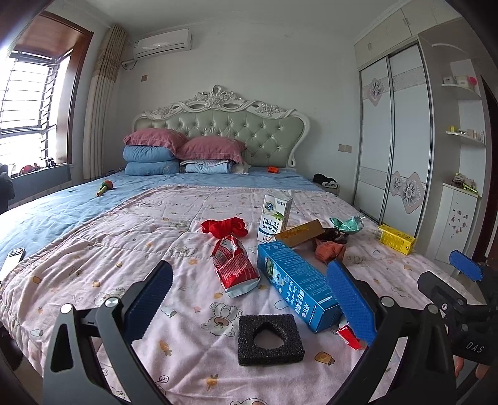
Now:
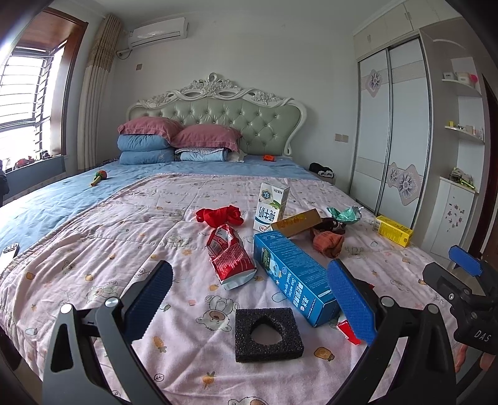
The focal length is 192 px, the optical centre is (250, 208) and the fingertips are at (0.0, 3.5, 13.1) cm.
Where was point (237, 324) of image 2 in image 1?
[240, 329]
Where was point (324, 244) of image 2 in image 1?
[326, 253]
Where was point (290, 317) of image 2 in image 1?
[291, 323]
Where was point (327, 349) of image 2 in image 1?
[328, 353]
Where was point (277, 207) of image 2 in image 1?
[280, 218]
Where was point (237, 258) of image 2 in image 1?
[242, 268]
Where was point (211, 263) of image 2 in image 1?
[216, 272]
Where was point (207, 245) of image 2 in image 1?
[212, 254]
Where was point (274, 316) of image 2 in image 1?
[276, 322]
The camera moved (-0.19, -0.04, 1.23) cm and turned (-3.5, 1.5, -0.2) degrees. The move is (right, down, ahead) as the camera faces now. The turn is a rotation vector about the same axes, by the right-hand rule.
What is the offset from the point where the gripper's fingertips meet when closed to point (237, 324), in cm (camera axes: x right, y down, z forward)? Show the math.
Same point in image 1: (240, 329)
Lens distortion: too large to triangulate
Depth ≈ 17.8 cm
Right of the camera ≈ -1.4 cm
Down from the camera ≈ 12.4 cm
Offset = (right, down, depth) - fingertips = (-1.4, 12.4, 17.8) - (0.0, 3.5, 13.1) = (-1.4, 8.9, 4.7) cm
Would the fingertips close on that exact spot? no
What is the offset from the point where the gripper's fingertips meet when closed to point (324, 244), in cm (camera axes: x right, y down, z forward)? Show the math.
Same point in image 1: (326, 253)
Lens distortion: small
With the camera's turn undone = (326, 253) rotated by (3.5, -1.5, 0.2) degrees = (319, 241)
Shift in x = 319 - 324 = -5 px, too small to triangulate
Depth ≈ 33.5 cm
Right of the camera ≈ 13.9 cm
Down from the camera ≈ 6.7 cm
Offset = (right, down, depth) - fingertips = (13.9, 6.7, 33.5) - (0.0, 3.5, 13.1) = (13.9, 3.2, 20.4) cm
Would the fingertips close on that exact spot? no
